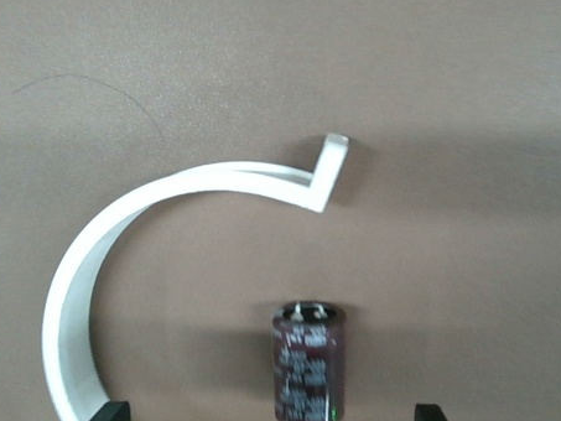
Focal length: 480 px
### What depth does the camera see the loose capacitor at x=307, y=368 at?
I'd estimate 7.1 inches.

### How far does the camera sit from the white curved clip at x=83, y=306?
Roughly 8.3 inches from the viewpoint.

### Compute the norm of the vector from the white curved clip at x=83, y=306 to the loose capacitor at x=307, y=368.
They're about 4.1 inches apart.

